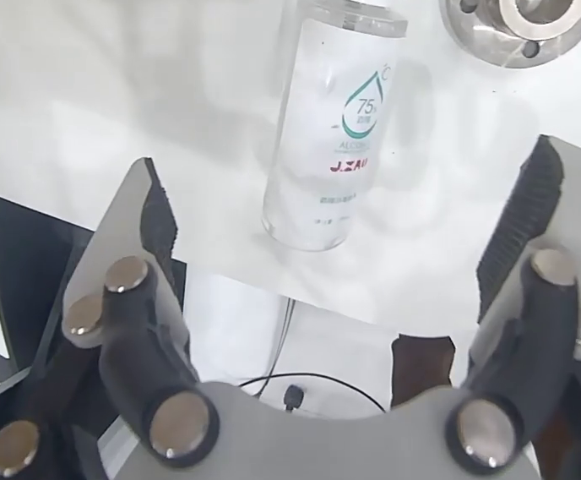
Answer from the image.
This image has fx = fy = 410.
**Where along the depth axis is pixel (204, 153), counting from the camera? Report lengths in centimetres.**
19.6 centimetres

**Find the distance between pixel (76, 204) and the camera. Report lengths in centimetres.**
22.9 centimetres

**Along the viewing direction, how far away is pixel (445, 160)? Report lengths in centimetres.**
17.2 centimetres

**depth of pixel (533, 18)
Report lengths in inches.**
4.9 inches

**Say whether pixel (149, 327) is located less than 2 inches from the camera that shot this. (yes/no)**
no

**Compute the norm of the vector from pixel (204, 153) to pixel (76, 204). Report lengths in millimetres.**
82 millimetres

